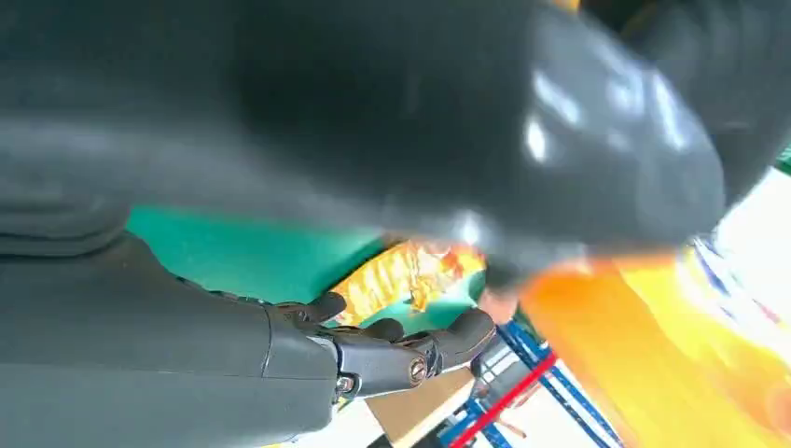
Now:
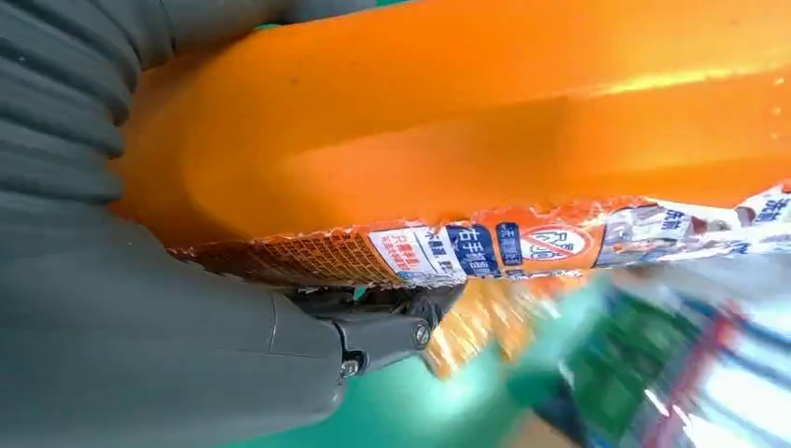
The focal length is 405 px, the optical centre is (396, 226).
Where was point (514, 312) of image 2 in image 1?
[428, 276]
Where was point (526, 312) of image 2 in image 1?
[441, 275]
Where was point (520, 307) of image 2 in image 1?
[436, 273]
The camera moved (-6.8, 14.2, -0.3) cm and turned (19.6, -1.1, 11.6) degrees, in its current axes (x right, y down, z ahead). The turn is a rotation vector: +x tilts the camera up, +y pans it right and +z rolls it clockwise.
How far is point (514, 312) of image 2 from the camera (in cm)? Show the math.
In image 1: (428, 276)
Lens distortion: small
Corrected for the turn = (428, 276) rotated by (-19.6, 1.1, -11.6) degrees = (465, 419)
Disparity in y = 419 − 312 = 107 px
Pixels from centre = 419 − 226 = 193 px
Depth = (focal length × move down − pixels from centre × move ahead) ÷ disparity = (405 × 14.2 − 193 × (-0.3)) ÷ 107 = (5751 − (-57.9)) ÷ 107 = 5808.9 ÷ 107 = 54.3 cm
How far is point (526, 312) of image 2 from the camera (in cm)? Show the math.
In image 1: (441, 275)
Lens distortion: small
Corrected for the turn = (441, 275) rotated by (-19.6, 1.1, -11.6) degrees = (479, 415)
Disparity in y = 415 − 312 = 103 px
Pixels from centre = 415 − 226 = 189 px
Depth = (focal length × move down − pixels from centre × move ahead) ÷ disparity = (405 × 14.2 − 189 × (-0.3)) ÷ 103 = (5751 − (-56.7)) ÷ 103 = 5807.7 ÷ 103 = 56.4 cm
